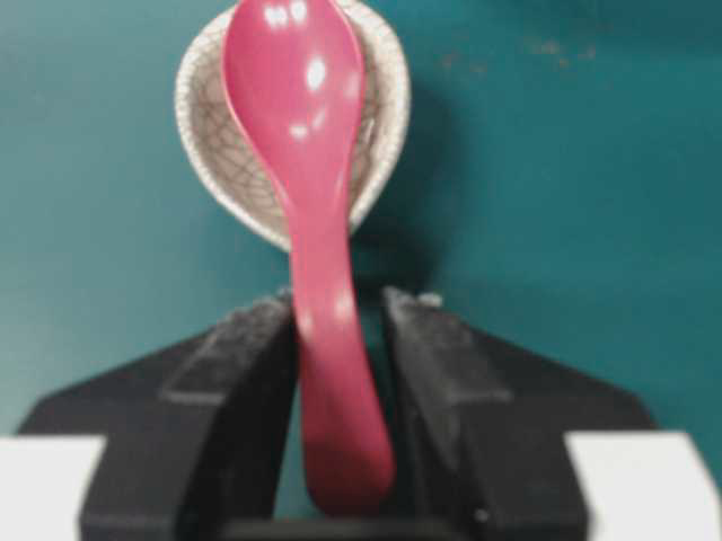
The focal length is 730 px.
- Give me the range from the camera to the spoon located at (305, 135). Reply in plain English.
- Depth: 19.8 centimetres.
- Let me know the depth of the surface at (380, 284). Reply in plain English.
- About 19.6 centimetres.
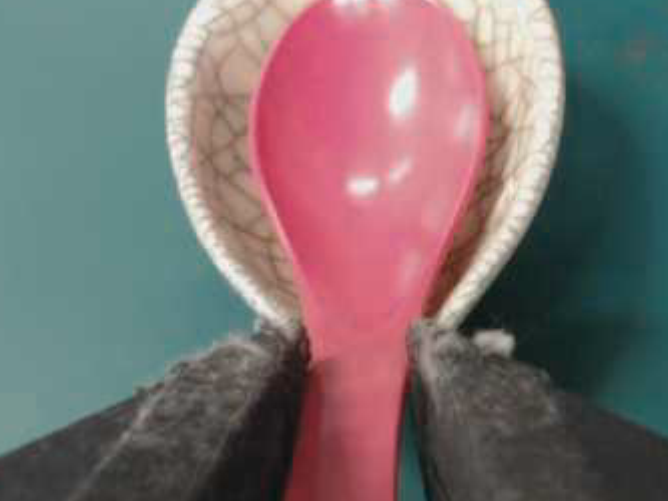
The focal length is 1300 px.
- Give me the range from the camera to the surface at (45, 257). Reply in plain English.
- Depth: 23.1 centimetres.
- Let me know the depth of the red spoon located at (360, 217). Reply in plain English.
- About 20.3 centimetres.
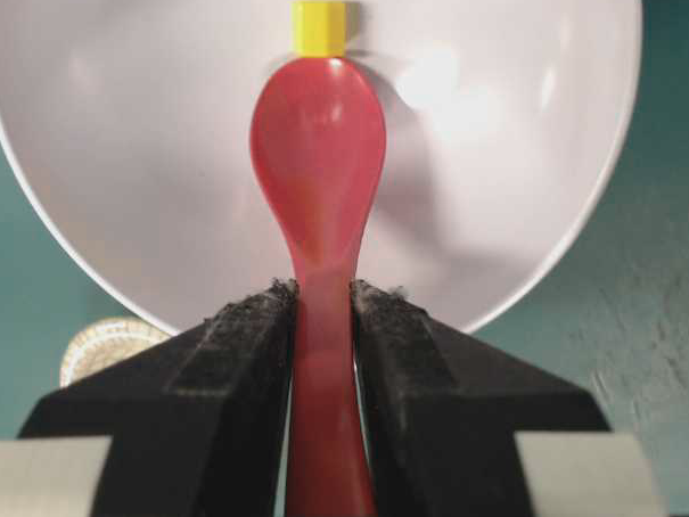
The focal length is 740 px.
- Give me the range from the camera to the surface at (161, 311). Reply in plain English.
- Depth: 20.1 centimetres.
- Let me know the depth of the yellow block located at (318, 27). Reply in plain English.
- About 21.0 centimetres.
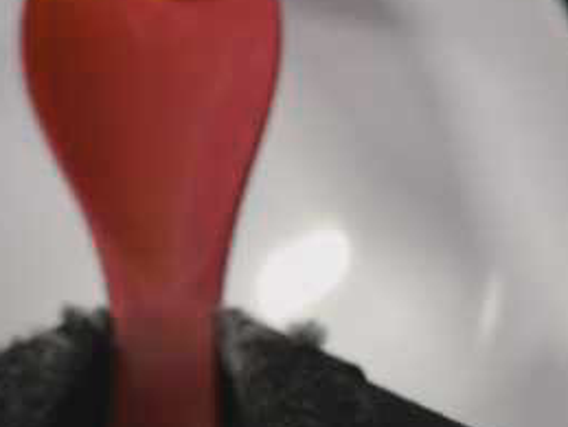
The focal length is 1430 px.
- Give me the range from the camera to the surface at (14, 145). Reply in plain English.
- Depth: 26.9 centimetres.
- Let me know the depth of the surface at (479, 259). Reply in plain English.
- About 23.4 centimetres.
